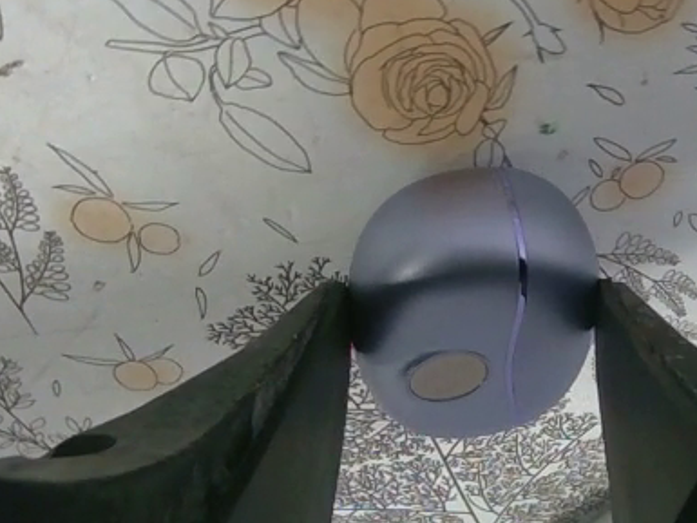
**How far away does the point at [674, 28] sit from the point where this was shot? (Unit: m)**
0.130m.

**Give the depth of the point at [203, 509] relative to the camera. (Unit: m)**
0.070m.

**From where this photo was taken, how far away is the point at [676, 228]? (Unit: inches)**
6.5in.

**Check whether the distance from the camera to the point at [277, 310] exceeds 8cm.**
Yes.

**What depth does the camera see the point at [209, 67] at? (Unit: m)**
0.134m.

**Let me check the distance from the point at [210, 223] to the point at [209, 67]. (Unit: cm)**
3.5cm.

